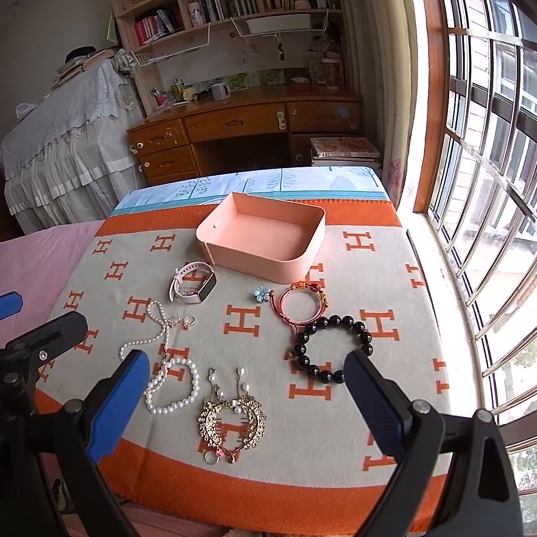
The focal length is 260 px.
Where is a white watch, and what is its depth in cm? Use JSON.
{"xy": [198, 295], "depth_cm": 34.3}
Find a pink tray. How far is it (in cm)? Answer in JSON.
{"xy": [265, 238], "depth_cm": 41.6}
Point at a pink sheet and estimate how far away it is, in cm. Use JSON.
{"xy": [34, 264], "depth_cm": 79.9}
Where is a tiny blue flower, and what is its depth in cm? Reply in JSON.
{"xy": [261, 295], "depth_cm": 33.5}
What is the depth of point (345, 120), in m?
0.921
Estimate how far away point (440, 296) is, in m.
0.647
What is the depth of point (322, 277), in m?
0.346
